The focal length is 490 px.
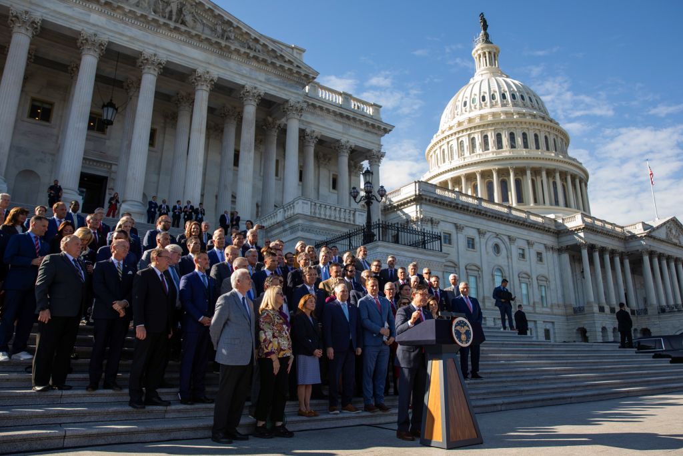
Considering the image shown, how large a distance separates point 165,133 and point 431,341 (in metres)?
30.4

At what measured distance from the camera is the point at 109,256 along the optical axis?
9023mm

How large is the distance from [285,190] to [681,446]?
87.8 ft

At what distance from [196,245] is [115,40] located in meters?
22.7

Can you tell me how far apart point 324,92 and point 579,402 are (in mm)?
31248

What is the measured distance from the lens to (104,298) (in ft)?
24.0

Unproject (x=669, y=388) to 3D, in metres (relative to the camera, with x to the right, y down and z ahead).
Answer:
(9.91, 4.83, 14.77)

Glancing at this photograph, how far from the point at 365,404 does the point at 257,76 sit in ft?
87.4

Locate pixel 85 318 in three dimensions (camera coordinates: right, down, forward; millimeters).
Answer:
(-5030, 1784, 9625)

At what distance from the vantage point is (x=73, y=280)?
23.2 ft

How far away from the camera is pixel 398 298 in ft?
40.1

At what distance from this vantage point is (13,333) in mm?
8570

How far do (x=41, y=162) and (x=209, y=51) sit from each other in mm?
11672

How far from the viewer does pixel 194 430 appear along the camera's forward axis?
6.57 metres

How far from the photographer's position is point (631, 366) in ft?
56.4

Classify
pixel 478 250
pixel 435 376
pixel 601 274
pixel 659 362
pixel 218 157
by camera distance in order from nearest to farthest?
pixel 435 376 → pixel 659 362 → pixel 218 157 → pixel 478 250 → pixel 601 274

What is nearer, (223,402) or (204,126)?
(223,402)

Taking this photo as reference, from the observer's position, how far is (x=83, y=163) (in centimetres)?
2939

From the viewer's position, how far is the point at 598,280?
5909 centimetres

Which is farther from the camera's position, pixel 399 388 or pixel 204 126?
pixel 204 126

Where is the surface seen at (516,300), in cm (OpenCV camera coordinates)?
(1806, 743, 5050)

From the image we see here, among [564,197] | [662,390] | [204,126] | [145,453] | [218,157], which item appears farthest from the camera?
[564,197]

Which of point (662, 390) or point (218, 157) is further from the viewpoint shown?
point (218, 157)
